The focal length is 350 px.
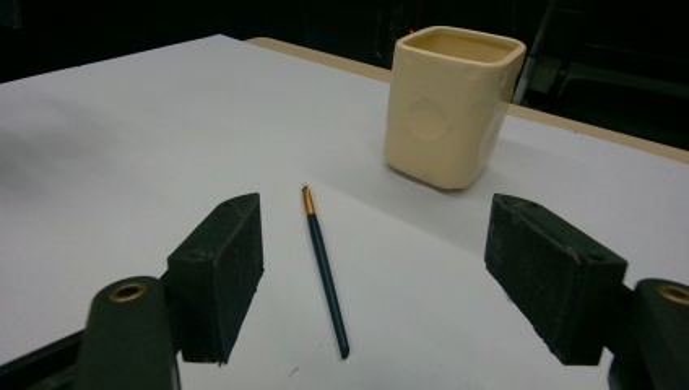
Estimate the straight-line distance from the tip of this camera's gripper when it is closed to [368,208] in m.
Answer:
0.17

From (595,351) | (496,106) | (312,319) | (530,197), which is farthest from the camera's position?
(530,197)

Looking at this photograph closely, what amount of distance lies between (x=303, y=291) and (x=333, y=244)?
0.145ft

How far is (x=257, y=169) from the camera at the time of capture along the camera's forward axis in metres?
0.32

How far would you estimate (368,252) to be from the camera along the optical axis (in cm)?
24.4

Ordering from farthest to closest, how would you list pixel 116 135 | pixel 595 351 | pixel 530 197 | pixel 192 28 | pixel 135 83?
1. pixel 192 28
2. pixel 135 83
3. pixel 116 135
4. pixel 530 197
5. pixel 595 351

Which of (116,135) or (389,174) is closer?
(389,174)

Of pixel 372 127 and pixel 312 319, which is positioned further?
pixel 372 127

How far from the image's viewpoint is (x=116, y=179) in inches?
11.73

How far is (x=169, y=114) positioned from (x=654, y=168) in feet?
1.66

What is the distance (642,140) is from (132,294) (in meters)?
0.57

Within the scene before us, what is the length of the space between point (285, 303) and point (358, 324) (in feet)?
0.15

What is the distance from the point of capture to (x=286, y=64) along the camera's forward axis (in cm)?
54.0

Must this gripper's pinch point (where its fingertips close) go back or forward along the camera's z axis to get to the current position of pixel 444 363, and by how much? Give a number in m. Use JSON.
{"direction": "forward", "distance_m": 0.073}

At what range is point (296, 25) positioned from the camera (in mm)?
1620

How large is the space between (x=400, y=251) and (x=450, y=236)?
42mm

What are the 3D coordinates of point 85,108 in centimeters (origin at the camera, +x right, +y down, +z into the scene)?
(-29.5, -9.8, 39.9)

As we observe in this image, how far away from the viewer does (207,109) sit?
408 mm

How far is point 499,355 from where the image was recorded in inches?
7.48

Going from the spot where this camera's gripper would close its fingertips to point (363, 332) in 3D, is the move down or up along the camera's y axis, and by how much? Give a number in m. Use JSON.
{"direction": "down", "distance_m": 0.071}

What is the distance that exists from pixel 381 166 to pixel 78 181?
0.853ft

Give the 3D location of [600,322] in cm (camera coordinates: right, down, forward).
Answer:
(4.9, 2.4, 6.7)

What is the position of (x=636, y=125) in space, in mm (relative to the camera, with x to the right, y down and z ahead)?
(748, -175, 896)

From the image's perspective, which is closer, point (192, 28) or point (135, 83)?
point (135, 83)

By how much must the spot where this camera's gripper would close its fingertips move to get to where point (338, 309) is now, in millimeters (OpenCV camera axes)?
(-12, 60, 92)

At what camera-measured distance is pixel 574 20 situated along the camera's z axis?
1339mm

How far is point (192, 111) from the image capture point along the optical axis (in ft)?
1.33
